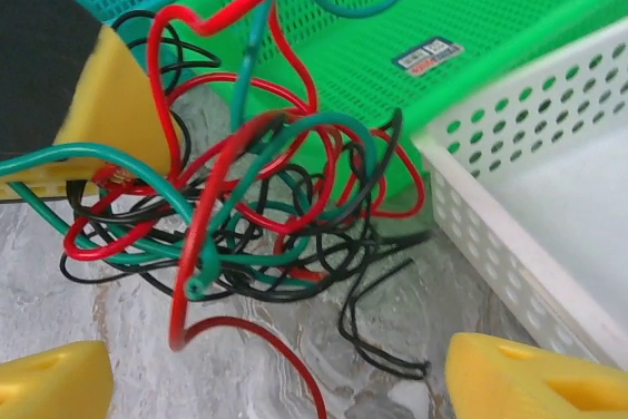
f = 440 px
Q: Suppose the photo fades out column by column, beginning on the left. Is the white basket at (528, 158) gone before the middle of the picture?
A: no
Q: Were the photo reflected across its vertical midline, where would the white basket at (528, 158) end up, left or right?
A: left
